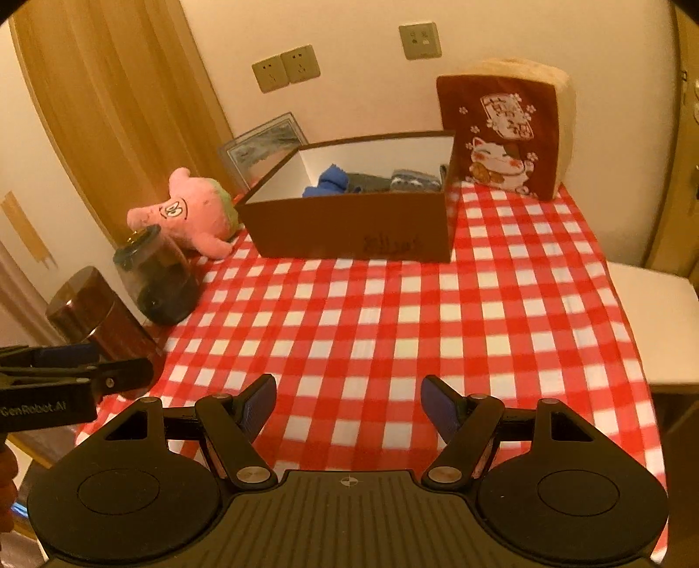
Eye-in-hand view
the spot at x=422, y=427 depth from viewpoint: 301mm
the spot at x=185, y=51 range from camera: 576mm
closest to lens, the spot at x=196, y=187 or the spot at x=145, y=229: the spot at x=145, y=229
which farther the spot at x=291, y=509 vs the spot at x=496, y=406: the spot at x=496, y=406
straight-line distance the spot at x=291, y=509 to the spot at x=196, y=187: 666mm
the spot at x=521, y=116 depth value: 411mm
